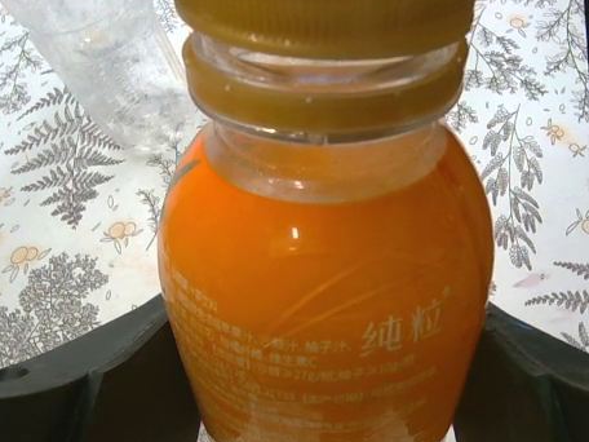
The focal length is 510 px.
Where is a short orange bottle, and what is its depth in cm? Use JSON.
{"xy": [328, 334], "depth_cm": 7.1}
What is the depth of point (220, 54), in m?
0.06
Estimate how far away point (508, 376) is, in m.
0.09
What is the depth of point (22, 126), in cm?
34.9
